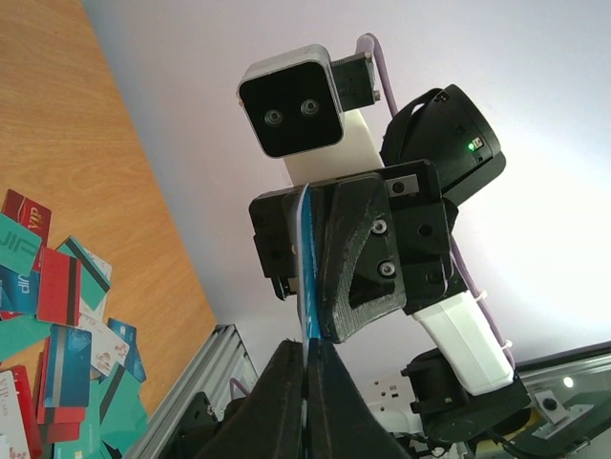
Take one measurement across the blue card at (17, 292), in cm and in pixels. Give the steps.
True span ~ 3.8 cm
Opposite edges: (15, 311), (20, 275)
Span in the image = sqrt((20 - 15)**2 + (311 - 275)**2) = 36 px
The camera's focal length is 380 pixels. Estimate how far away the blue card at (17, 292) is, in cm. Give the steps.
Distance from the camera = focal length * true span / span in the image = 380 * 3.8 / 36 = 40.1 cm
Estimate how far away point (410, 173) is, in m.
0.189
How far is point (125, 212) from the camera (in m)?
0.593
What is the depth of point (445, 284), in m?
0.189
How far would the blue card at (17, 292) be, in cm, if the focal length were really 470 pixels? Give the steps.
Distance from the camera = focal length * true span / span in the image = 470 * 3.8 / 36 = 49.6 cm
